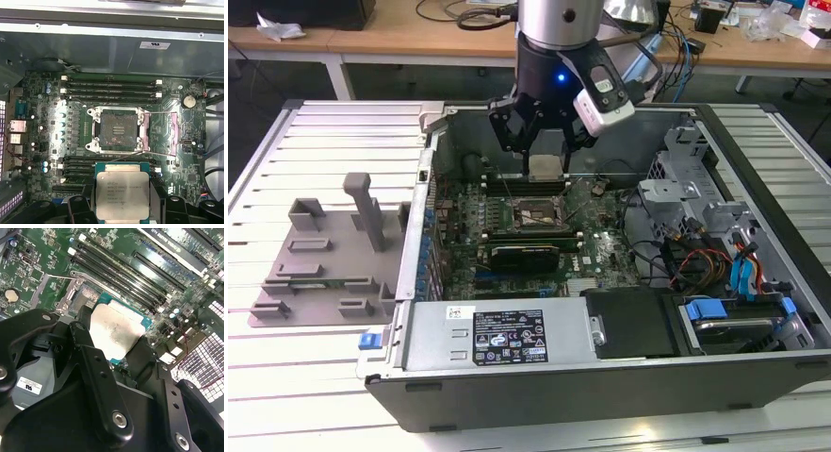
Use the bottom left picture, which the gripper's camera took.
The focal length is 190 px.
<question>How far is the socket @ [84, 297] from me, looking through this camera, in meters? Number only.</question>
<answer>0.28</answer>
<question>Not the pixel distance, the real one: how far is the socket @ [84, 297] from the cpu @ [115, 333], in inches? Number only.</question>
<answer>6</answer>
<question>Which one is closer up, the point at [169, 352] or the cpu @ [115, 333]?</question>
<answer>cpu @ [115, 333]</answer>
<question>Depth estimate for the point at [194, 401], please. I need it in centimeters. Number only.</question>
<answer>10</answer>
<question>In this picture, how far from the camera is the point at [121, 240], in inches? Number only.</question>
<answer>9</answer>
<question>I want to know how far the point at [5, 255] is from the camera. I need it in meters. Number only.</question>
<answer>0.25</answer>
